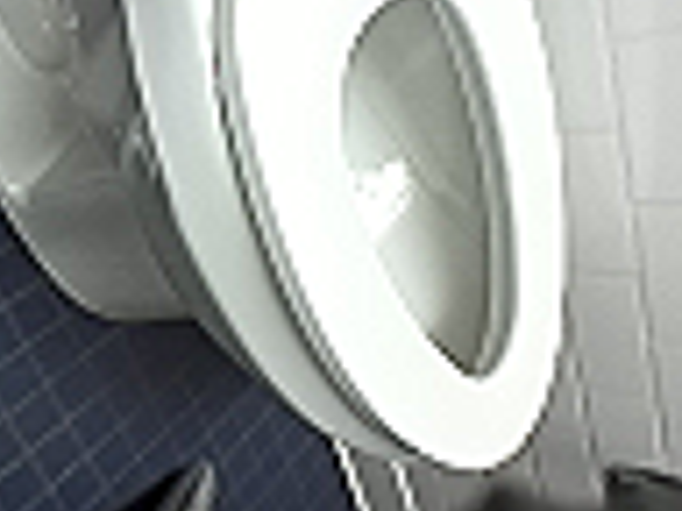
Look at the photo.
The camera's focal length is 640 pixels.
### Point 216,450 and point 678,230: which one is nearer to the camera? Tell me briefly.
Comparing point 216,450 and point 678,230, the smaller distance from the camera belongs to point 678,230.

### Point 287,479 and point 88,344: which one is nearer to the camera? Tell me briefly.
Comparing point 287,479 and point 88,344, the smaller distance from the camera belongs to point 88,344.

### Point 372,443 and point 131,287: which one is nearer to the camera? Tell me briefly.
Comparing point 372,443 and point 131,287, the smaller distance from the camera belongs to point 372,443.

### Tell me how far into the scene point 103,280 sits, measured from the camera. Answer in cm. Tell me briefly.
The estimated depth of point 103,280 from the camera is 60.7 centimeters.

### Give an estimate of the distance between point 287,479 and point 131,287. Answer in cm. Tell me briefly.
Between point 287,479 and point 131,287, the distance is 50.0 centimeters.

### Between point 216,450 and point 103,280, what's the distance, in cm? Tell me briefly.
The direct distance between point 216,450 and point 103,280 works out to 35.4 centimeters.

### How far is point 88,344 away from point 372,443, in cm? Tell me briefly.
The distance separating point 88,344 and point 372,443 is roughly 41.3 centimeters.

